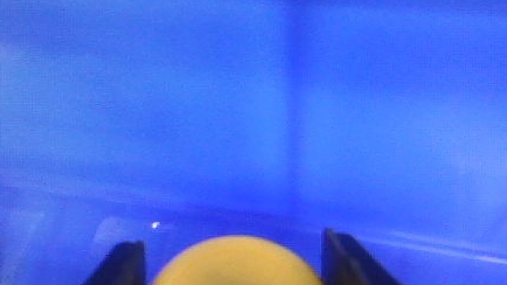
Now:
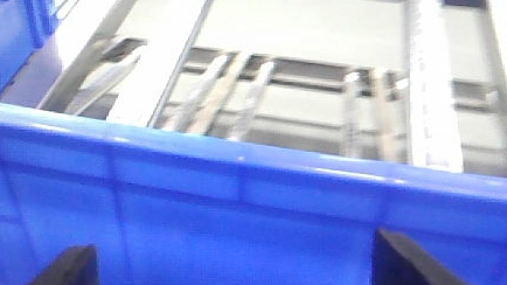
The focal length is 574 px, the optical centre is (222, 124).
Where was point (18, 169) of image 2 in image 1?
out of view
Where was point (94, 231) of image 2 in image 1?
out of view
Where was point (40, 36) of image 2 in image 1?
out of view
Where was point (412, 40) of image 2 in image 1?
out of view
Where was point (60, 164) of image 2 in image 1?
out of view
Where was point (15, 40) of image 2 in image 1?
out of view
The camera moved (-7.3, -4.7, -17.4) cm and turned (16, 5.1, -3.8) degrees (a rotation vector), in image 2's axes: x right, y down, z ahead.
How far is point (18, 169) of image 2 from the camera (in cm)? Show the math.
Match in image 1: out of view, so can't triangulate
Depth ≈ 31.6 cm
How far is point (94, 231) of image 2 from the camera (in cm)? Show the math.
Match in image 1: out of view, so can't triangulate
Depth ≈ 34.1 cm
